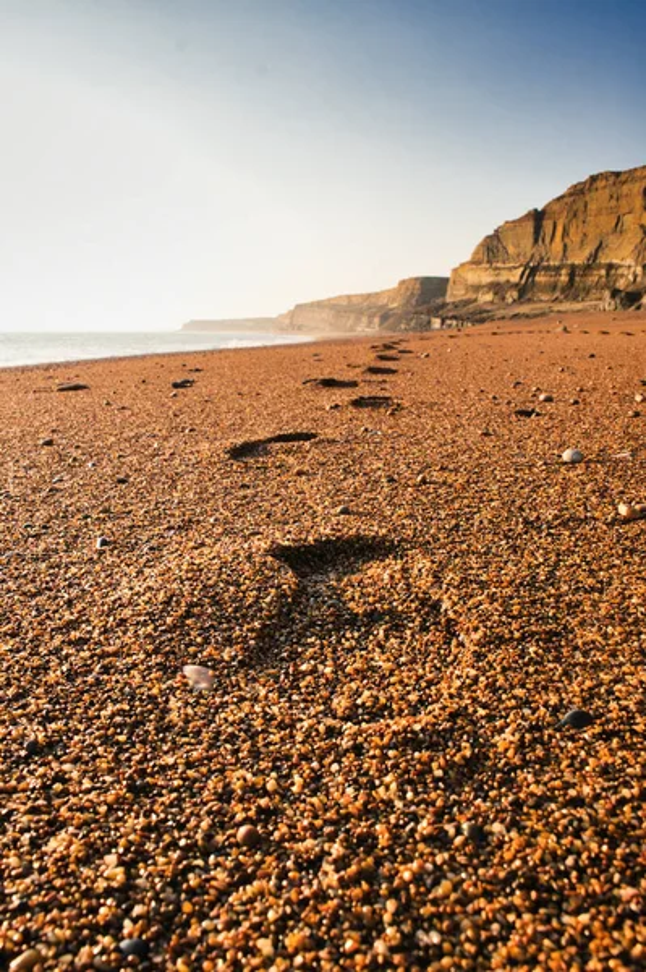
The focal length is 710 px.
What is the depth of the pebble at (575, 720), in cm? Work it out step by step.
Endpoints: (559, 721), (592, 722)
Actual size ~ 2.7 cm
Size in the image = sqrt((592 - 559)**2 + (722 - 721)**2) = 33 px
Depth = focal length * actual size / size in the image = 710 * 2.7 / 33 = 58.1 cm
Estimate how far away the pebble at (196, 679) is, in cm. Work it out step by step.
Endpoints: (184, 677), (213, 677)
Actual size ~ 2.8 cm
Size in the image = 213 - 184 = 29 px
Depth = focal length * actual size / size in the image = 710 * 2.8 / 29 = 68.6 cm
